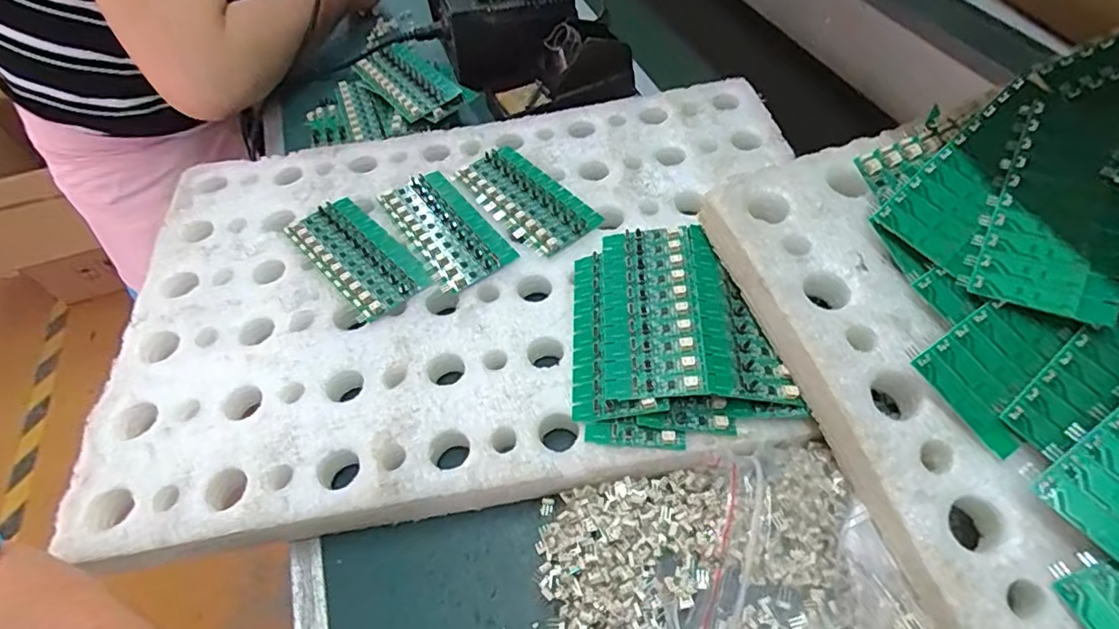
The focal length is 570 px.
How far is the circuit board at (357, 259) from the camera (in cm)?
46.3
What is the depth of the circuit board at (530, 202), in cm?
49.2
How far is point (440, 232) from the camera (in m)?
0.47
